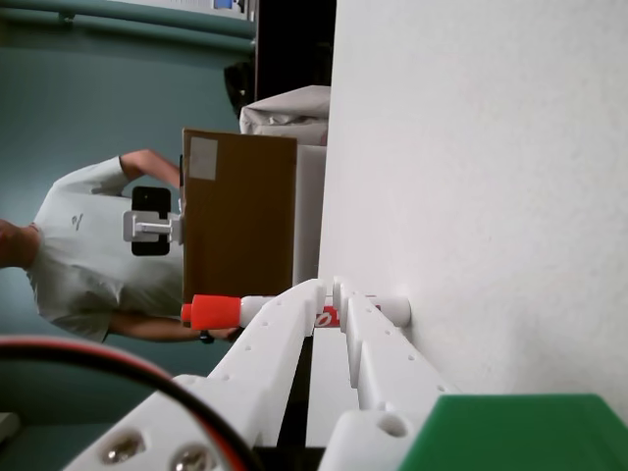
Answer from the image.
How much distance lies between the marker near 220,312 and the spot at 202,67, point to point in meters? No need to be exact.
2.62 m.
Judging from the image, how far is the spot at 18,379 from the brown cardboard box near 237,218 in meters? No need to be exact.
2.57 m.
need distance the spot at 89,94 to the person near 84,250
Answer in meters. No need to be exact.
1.69 m.
